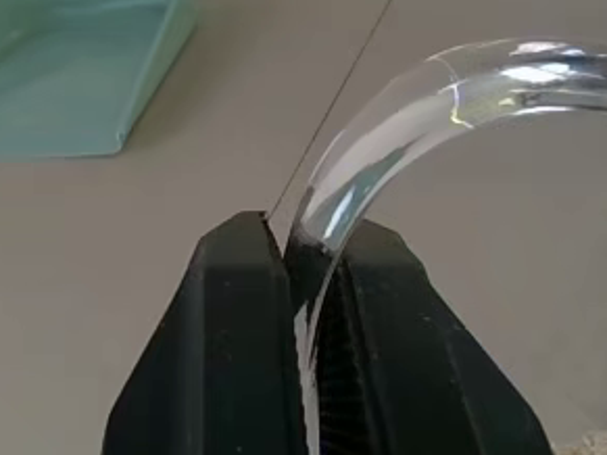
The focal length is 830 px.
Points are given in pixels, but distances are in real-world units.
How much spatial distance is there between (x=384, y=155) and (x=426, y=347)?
0.071 feet

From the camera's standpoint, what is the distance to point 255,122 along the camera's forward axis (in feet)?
1.003

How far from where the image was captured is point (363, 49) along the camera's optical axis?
32.3 cm

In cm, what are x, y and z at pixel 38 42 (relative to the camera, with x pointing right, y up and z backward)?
(-13.8, 9.6, -41.0)

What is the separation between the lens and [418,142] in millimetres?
87

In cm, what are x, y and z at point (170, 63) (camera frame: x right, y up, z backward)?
(-5.8, 7.2, -35.1)

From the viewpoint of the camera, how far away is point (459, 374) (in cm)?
7.1

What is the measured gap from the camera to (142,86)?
1.075 feet

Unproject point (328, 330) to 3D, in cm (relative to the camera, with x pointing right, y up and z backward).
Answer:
(0.2, -1.0, -7.9)

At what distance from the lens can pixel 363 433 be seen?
66 millimetres

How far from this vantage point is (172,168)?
298 millimetres

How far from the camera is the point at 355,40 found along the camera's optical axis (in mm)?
330

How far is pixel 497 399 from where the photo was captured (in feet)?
0.228

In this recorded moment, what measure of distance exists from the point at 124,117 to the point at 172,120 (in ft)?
0.063
